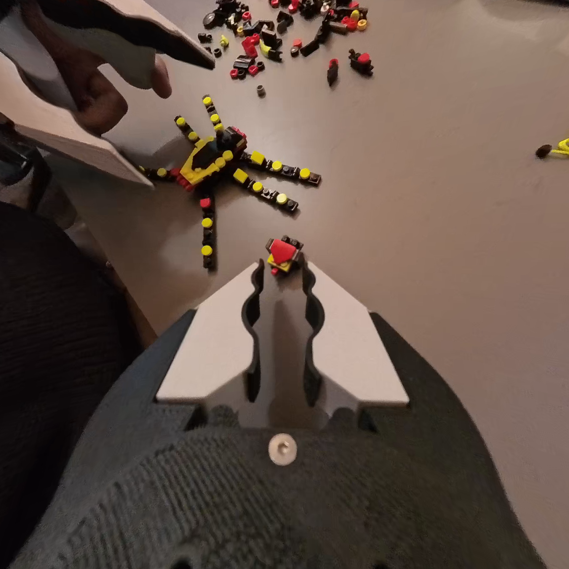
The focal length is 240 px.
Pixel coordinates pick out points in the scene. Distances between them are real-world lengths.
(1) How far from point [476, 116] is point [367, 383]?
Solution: 22.4 cm
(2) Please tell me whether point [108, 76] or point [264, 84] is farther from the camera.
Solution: point [108, 76]
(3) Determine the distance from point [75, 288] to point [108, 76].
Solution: 25.4 cm
